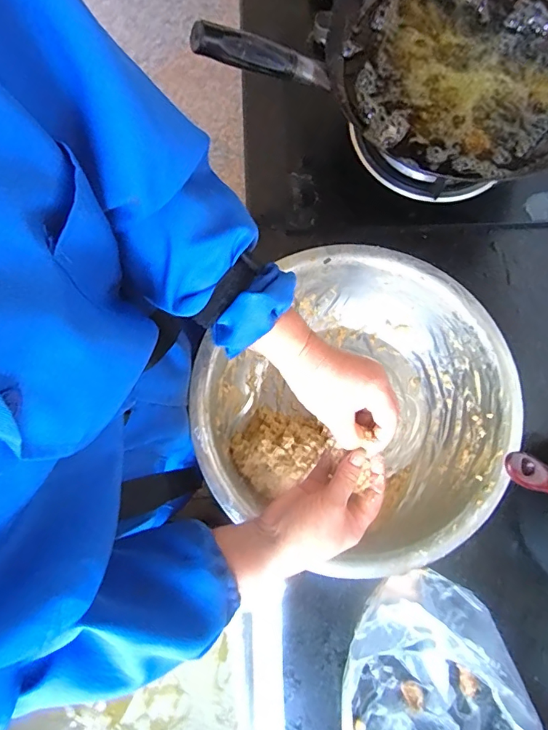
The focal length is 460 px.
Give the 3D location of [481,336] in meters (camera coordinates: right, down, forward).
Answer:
(0.243, -0.033, 0.544)

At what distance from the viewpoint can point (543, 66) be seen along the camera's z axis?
59.7cm

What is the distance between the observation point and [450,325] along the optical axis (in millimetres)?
576

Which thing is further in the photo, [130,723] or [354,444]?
[130,723]

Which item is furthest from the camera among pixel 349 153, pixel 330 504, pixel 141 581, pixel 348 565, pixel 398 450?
pixel 349 153

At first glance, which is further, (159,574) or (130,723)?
(130,723)

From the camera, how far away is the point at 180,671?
0.683 meters

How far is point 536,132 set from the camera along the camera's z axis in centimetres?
58.1

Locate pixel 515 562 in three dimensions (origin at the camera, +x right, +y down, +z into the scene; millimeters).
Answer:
(308, 252, 592)

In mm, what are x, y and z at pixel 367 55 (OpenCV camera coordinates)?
(122, -403, 602)

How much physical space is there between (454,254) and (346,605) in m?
0.496

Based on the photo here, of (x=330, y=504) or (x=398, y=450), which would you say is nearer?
(x=330, y=504)

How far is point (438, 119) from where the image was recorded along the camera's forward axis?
1.904 feet

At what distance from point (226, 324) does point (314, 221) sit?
357mm

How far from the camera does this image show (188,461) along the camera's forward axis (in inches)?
24.09

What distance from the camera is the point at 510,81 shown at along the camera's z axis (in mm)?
590

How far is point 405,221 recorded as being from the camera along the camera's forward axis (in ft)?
2.190

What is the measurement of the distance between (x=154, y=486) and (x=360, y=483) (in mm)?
219

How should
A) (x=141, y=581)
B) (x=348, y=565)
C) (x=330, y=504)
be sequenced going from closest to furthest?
(x=141, y=581), (x=330, y=504), (x=348, y=565)

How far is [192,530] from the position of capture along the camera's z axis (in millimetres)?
379

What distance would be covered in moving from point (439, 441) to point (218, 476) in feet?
0.957

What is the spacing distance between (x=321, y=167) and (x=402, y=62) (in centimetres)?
16.3

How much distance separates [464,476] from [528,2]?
0.622m
